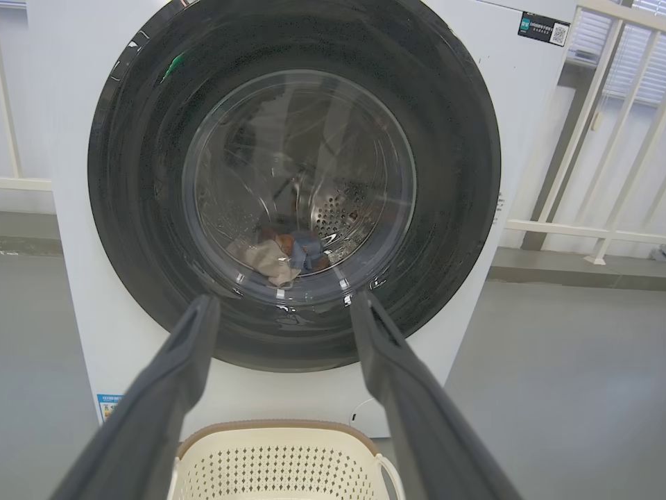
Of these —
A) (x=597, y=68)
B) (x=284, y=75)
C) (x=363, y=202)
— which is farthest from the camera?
(x=597, y=68)

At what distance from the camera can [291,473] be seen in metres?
0.503

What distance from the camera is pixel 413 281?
45.4 centimetres

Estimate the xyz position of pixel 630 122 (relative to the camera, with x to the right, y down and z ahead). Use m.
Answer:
(0.970, -0.416, 1.151)

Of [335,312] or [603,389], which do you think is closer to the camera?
[335,312]

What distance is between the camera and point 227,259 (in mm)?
449

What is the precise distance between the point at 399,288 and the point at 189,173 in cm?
30.1

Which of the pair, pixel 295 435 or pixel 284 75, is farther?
pixel 295 435

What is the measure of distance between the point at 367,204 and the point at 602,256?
1.266 meters

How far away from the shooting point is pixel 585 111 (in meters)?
1.108

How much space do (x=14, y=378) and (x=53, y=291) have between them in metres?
0.315

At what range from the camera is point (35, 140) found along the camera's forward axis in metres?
0.864

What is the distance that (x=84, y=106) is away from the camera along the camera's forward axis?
31.1 centimetres

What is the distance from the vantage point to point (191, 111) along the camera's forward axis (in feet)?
1.103

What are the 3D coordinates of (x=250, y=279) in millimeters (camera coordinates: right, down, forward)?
(-117, 42, 469)

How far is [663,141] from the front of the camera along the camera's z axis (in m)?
1.185

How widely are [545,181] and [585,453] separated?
2.725 feet

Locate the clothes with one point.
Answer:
(281, 253)
